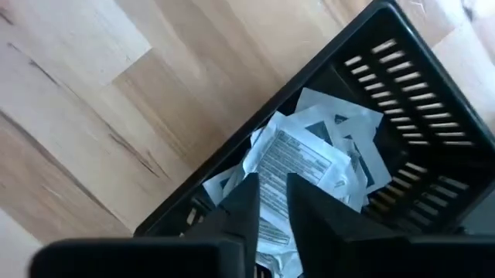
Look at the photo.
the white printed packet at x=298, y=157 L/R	Right
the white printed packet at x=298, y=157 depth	13.8 centimetres
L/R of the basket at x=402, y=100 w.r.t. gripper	Right
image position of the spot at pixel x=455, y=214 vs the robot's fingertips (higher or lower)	Lower
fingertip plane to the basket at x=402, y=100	4.8 centimetres
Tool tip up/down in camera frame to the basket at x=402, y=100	Up
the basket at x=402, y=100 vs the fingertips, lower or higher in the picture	Higher
